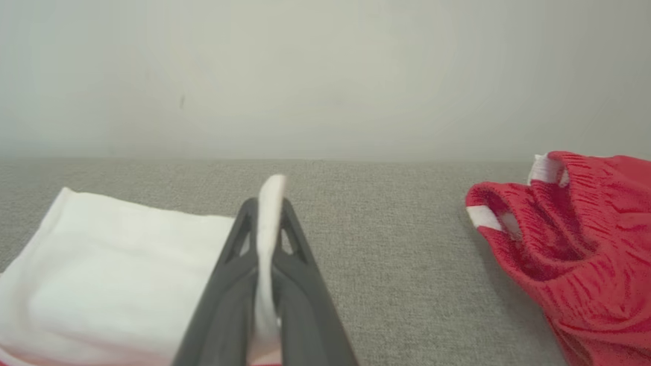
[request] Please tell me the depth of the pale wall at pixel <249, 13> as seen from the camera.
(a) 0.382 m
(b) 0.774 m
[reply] a
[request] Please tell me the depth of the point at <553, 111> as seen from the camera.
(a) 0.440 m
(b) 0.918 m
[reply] a
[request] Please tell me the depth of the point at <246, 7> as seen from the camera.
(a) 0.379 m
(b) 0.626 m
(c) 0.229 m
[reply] a
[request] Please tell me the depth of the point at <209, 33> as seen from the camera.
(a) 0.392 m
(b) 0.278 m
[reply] a
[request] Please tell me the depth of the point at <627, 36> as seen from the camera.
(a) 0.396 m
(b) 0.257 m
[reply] a
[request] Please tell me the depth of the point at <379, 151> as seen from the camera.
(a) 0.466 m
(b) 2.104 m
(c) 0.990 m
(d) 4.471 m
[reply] a
